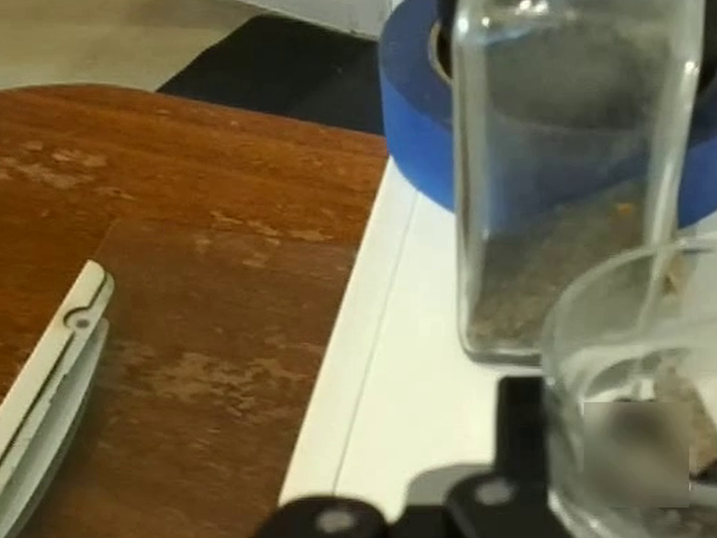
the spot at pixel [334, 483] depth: 8.0 in.
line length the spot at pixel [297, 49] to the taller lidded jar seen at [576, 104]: 85.3 in.
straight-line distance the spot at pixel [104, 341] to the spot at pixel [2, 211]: 5.3 in.
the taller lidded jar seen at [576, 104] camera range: 7.0 in.
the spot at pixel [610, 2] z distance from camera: 6.4 in.
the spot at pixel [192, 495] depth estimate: 17.7 in.
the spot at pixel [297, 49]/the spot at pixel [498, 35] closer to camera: The spot at pixel [498, 35].
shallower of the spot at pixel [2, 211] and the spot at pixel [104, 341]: The spot at pixel [104, 341].
